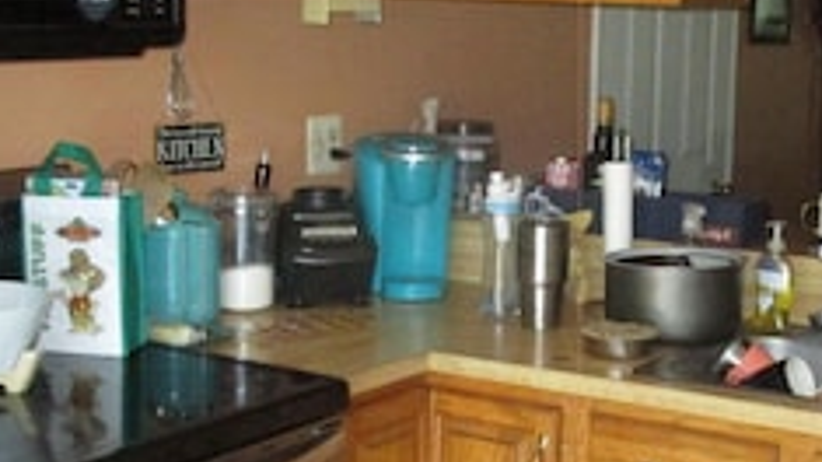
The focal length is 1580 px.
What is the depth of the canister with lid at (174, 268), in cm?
265.6
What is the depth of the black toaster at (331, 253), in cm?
291.6
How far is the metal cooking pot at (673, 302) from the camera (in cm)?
268.6
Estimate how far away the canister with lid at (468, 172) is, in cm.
327.5
